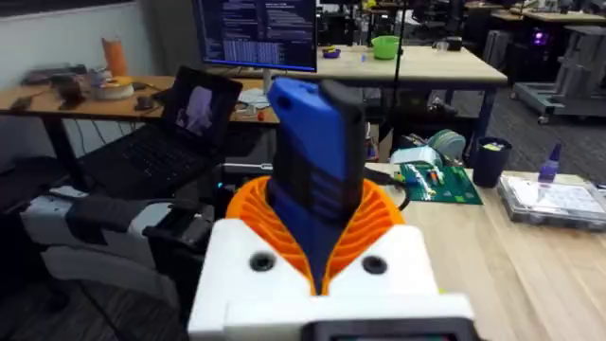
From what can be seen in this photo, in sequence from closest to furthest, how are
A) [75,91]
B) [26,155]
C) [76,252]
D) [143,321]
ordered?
[76,252]
[143,321]
[75,91]
[26,155]

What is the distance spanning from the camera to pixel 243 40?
1.576 m

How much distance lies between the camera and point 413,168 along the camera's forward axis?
0.878 m

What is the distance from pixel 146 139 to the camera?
41.49 inches

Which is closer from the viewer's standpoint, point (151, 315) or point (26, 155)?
point (151, 315)

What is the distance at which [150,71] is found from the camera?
11.112 feet

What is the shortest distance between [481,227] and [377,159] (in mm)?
492

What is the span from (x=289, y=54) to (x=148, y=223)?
1.268m

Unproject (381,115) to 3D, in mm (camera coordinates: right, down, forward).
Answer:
(569, -391, 2663)

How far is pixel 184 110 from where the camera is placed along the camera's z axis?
103.6 cm

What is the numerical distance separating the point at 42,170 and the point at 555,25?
18.112 feet

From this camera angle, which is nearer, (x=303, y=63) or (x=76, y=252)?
(x=76, y=252)

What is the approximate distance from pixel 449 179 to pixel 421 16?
6.063 m

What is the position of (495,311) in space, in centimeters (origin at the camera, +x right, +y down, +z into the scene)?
(27.8, 21.4, 51.0)

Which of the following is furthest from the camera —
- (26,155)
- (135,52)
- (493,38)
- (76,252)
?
(493,38)

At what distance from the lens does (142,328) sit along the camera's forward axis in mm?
1452

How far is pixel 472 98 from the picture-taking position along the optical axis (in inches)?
157.45

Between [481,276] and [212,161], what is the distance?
0.659 metres

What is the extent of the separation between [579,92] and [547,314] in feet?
13.553

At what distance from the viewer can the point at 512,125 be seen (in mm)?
3421

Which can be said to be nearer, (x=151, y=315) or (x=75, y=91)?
(x=151, y=315)

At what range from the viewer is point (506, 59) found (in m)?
5.050

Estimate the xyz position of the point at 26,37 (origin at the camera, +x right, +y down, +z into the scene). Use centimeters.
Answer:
(-172.4, -78.9, 212.3)
